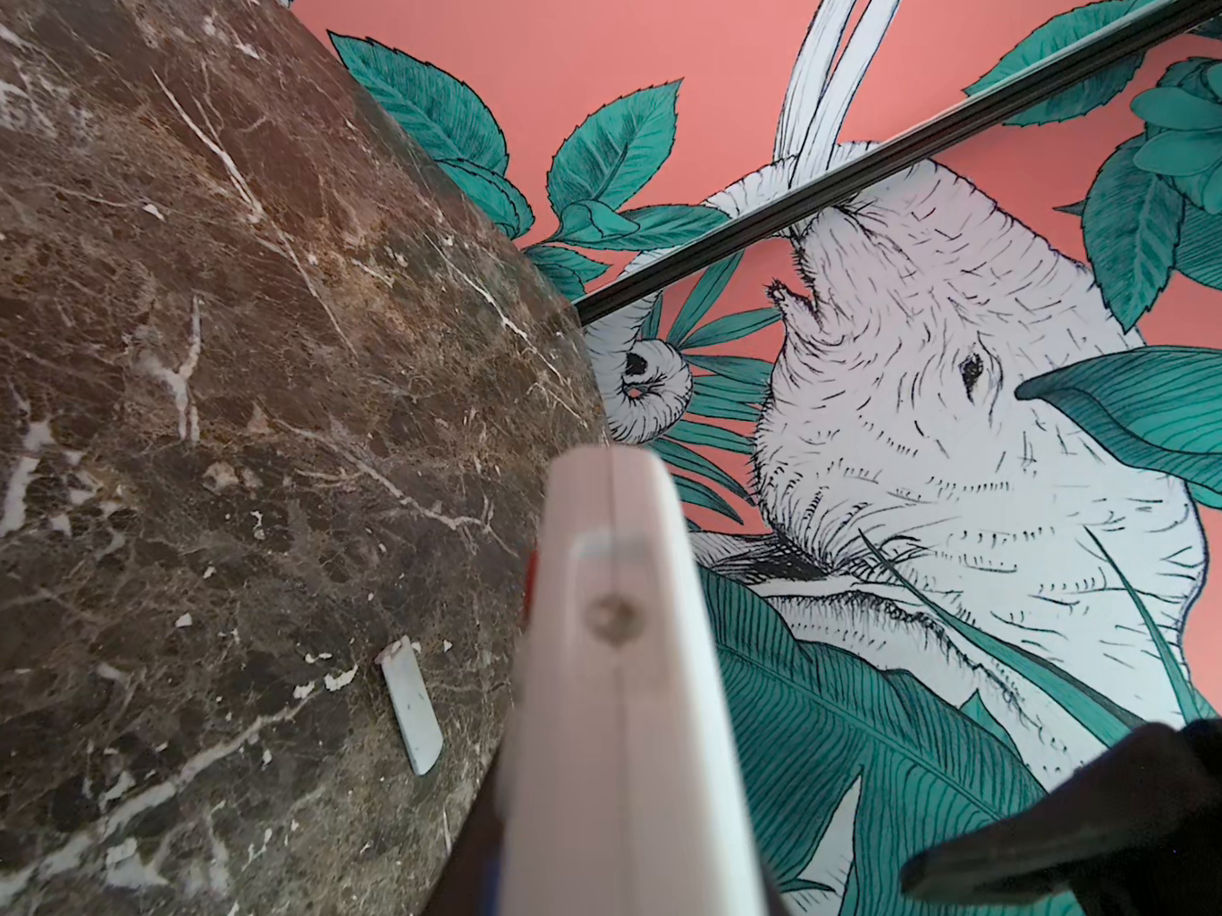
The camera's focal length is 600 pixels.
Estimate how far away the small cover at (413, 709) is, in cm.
29.3
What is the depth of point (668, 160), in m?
0.79
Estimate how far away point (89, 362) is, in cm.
22.8
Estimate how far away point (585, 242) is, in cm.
88.1
